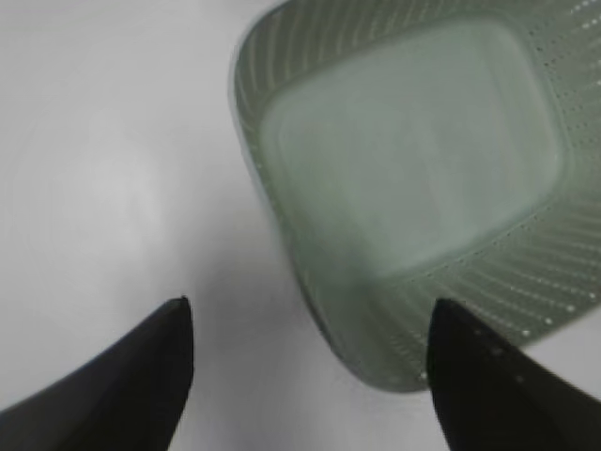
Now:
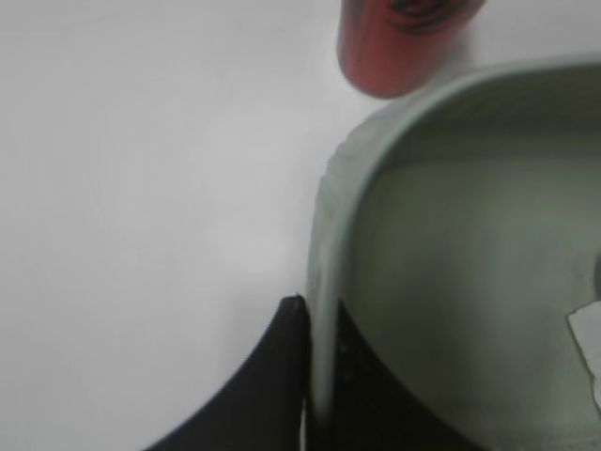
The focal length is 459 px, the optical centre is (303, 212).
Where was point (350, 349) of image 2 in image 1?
on the gripper
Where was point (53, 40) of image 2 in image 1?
out of view
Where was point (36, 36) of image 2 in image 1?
out of view
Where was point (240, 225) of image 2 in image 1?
[96, 149]
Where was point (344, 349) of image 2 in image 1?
on the gripper
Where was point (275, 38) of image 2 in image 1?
out of view
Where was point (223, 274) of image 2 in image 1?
[93, 206]
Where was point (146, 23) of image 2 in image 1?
out of view
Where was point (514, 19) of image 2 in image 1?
out of view
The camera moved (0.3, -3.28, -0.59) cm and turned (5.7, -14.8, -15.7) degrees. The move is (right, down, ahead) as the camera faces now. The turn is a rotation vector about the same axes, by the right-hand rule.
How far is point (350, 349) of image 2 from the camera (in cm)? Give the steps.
Match in image 1: it moves with the camera, so can't triangulate
Depth ≈ 9.1 cm
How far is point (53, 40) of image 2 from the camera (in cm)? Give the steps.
Match in image 1: out of view, so can't triangulate
Depth ≈ 26.5 cm
